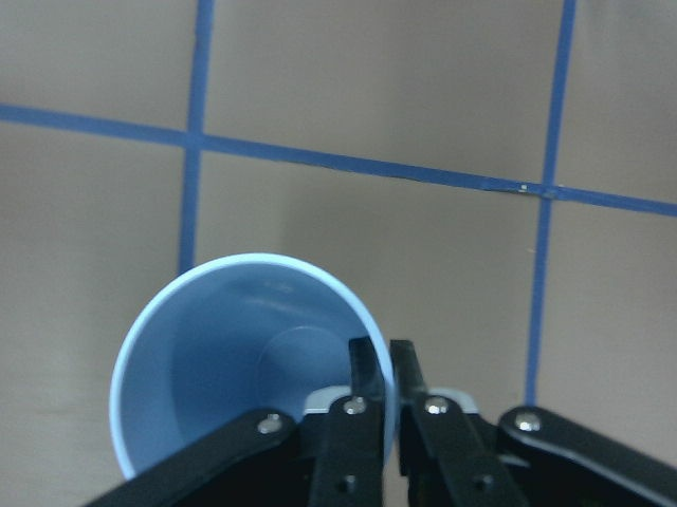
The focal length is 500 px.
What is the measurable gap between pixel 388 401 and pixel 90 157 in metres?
0.241

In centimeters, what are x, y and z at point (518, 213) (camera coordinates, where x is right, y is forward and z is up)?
(12.0, 34.7, 2.7)

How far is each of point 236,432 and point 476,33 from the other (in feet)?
1.045

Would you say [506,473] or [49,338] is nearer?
[506,473]

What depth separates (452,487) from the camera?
0.273ft

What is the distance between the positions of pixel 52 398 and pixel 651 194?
1.404ft

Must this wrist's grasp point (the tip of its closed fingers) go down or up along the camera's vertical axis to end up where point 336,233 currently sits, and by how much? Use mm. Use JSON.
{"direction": "up", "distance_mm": 50}

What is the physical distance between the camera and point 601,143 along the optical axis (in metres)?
0.359

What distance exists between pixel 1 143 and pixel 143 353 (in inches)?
7.80

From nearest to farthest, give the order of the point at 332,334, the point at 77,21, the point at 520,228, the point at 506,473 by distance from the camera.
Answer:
the point at 506,473 < the point at 332,334 < the point at 77,21 < the point at 520,228

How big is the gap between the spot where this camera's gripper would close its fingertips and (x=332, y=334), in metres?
0.080

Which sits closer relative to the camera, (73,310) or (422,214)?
(73,310)

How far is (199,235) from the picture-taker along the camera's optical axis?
0.997 ft

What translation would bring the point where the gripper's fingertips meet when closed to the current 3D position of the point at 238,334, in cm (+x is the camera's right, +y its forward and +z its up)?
(-5.7, 4.9, 0.4)

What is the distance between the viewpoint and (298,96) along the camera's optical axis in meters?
0.313

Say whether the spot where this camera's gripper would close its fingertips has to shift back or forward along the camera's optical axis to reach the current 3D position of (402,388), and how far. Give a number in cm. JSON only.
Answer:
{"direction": "back", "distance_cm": 2.6}

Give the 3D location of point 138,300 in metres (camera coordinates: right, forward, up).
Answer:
(-0.126, 0.298, -0.029)

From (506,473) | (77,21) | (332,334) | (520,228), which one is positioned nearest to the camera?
(506,473)

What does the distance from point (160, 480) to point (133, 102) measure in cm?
25.9

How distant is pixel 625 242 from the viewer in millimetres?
365

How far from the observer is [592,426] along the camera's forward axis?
1.189ft

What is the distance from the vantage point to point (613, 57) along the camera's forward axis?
14.13 inches

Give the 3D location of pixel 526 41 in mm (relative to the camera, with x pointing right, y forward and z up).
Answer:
(125, 345, 147)

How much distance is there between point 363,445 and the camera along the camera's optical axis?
98 millimetres

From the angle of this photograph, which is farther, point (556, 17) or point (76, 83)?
point (556, 17)

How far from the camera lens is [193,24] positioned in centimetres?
29.9

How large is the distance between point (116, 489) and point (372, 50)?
29.7cm
